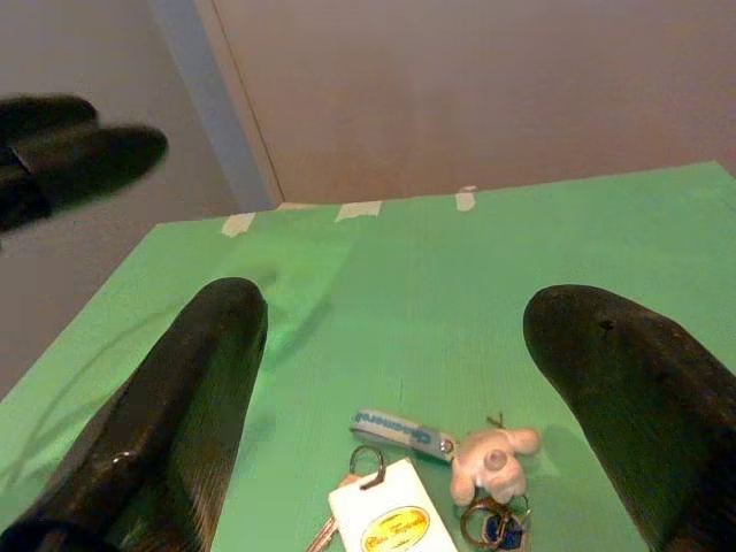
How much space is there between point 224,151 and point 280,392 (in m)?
0.785

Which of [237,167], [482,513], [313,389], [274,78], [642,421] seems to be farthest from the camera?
[237,167]

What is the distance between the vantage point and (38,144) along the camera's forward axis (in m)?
0.167

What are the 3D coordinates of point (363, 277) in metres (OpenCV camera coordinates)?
(-0.004, 0.004, 0.401)

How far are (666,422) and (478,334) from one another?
10.48 inches

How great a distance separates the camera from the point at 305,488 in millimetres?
258

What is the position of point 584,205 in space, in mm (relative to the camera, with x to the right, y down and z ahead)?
(204, -64, 433)

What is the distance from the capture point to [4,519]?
0.900ft

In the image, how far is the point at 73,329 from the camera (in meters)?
0.415

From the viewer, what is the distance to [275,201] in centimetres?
101.4

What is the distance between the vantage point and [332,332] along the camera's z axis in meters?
0.353

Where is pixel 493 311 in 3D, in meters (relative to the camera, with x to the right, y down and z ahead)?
(0.093, 0.028, 0.343)

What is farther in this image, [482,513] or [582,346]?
[482,513]

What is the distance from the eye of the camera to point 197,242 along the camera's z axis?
0.505 meters

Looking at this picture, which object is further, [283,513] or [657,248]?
[657,248]

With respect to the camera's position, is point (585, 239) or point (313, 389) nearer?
point (313, 389)

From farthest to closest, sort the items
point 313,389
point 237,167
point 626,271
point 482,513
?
point 237,167, point 626,271, point 313,389, point 482,513

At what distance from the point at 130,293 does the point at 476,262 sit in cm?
32.8

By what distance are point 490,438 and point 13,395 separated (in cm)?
35.7

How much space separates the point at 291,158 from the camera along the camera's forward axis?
0.935 m

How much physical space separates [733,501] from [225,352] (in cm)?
7.2

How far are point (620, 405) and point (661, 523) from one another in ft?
0.056

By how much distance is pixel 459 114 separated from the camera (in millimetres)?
776
